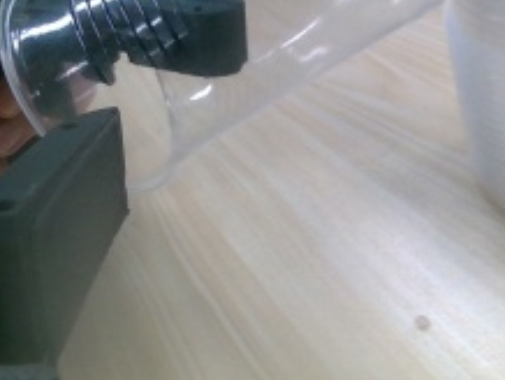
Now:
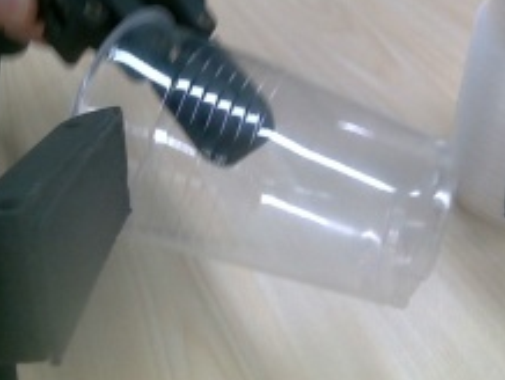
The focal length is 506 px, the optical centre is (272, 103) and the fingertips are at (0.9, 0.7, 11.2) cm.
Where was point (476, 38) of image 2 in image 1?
[451, 38]
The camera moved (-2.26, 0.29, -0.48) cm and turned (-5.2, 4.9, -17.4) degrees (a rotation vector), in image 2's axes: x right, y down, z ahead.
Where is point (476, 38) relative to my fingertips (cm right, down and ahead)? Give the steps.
Match in image 1: (451, 38)
Lens distortion: small
Without the rotation = (451, 38) rotated by (5.2, -4.9, 17.4) degrees = (424, 43)
Shift in x = 424 - 476 = -52 px
Pixels from centre = 424 - 272 = 152 px
Depth = (focal length * move right - pixels from centre * move ahead) / shift = (506 * (-2.26) - 152 * (-0.48)) / (-52) = (-1143.56 - (-72.96)) / (-52) = -1070.6 / (-52) = 20.6 cm
Right of the camera = (x - centre x) * depth / focal length = (476 - 272) * 20.6 / 506 = 8.3 cm
Down from the camera = (y - centre y) * depth / focal length = (38 - 103) * 20.6 / 506 = -2.6 cm
Offset = (right, down, depth) - fingertips = (8.3, -2.6, 20.6) - (0.9, 0.7, 11.2) = (7.4, -3.3, 9.4) cm
Is that point where the fingertips would close? no
